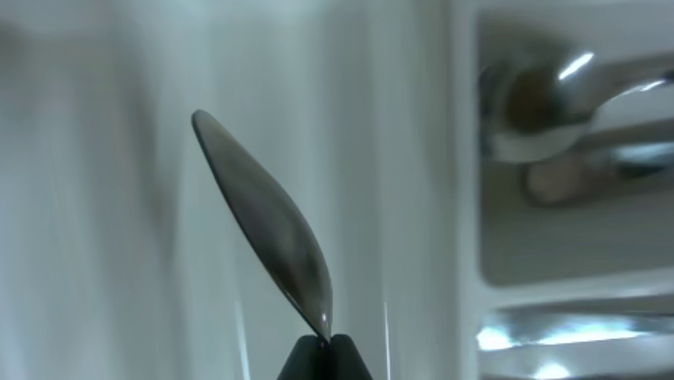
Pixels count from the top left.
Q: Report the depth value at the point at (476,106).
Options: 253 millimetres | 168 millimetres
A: 168 millimetres
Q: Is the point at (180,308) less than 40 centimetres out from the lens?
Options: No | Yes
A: Yes
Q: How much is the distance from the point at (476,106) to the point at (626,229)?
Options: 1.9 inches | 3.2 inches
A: 3.2 inches
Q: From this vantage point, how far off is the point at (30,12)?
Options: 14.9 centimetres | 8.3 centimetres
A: 14.9 centimetres
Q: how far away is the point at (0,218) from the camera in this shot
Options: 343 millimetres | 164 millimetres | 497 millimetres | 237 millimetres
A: 164 millimetres
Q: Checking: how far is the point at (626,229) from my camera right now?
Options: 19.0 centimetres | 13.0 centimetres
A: 19.0 centimetres
